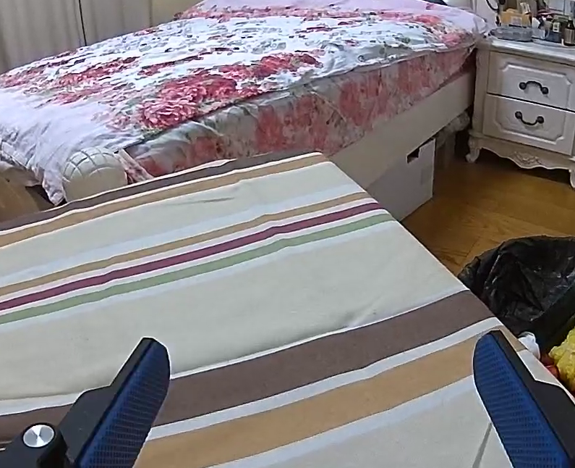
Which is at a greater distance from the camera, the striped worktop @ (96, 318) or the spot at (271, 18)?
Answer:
It would be the spot at (271, 18).
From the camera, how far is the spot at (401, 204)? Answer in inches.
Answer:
58.4in, roughly.
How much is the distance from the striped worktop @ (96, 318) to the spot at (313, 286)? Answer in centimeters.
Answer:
It comes to 15.8cm.
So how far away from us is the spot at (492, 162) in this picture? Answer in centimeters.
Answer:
It's roughly 184.7cm from the lens.
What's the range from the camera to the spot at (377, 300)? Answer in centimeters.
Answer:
I'd estimate 28.4cm.
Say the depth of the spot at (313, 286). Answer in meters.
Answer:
Approximately 0.303m.
